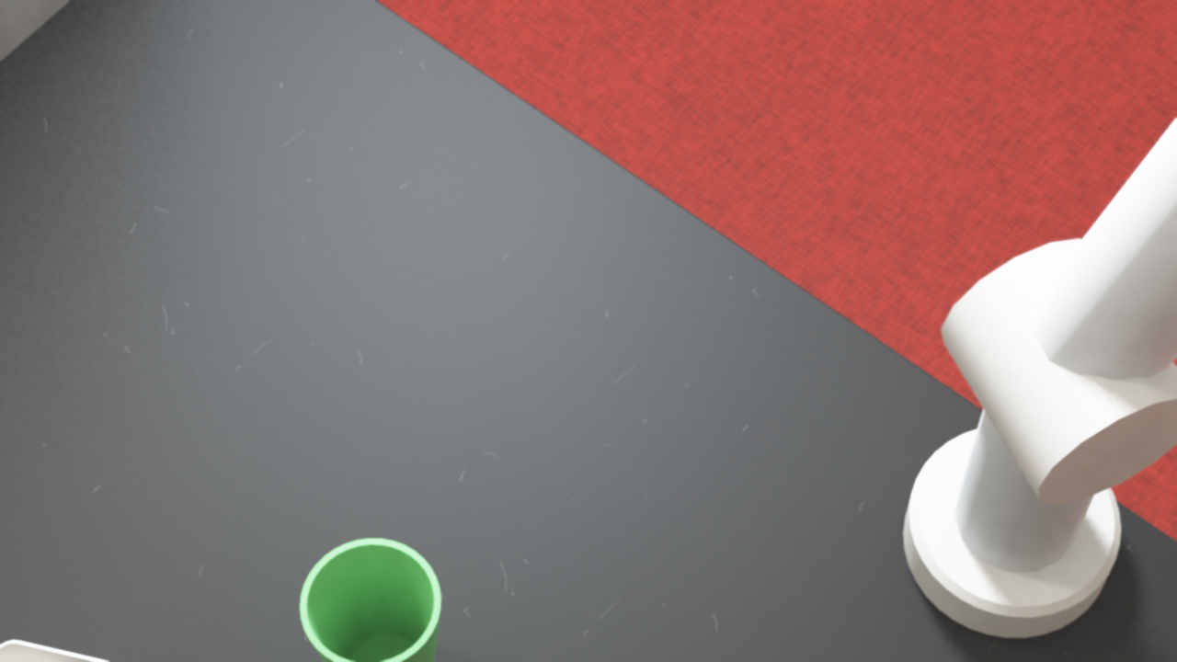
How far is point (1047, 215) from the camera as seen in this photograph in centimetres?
211.3

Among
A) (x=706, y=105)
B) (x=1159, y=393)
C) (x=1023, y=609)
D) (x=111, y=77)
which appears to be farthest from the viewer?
(x=706, y=105)

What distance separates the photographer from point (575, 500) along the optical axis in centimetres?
121.8

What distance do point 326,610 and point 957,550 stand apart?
0.314 meters

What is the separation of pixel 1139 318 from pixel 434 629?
0.355m

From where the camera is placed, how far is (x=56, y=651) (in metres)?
1.170

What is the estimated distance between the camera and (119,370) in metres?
1.257

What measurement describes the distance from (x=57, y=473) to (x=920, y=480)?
1.478ft

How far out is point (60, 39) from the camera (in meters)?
1.365

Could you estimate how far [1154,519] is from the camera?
196.5 centimetres

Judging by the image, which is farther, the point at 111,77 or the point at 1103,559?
the point at 111,77

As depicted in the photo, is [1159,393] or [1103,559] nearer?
[1159,393]

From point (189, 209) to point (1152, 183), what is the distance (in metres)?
0.584

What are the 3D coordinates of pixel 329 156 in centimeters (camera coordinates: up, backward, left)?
(9.9, -132.4, 14.7)

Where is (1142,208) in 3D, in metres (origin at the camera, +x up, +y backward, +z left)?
(0.050, -0.941, -0.224)

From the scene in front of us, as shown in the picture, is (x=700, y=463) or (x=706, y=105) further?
(x=706, y=105)

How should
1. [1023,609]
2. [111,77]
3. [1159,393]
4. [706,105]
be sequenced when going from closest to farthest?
[1159,393]
[1023,609]
[111,77]
[706,105]

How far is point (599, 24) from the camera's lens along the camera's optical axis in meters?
2.221

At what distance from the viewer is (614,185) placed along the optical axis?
1.313 m

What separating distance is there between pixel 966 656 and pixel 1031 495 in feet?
0.418

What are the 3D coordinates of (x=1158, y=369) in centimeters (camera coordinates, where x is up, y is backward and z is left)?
(-1.6, -99.5, -24.3)

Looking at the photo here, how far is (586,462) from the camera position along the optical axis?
122.9 cm

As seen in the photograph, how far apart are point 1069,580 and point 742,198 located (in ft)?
3.292
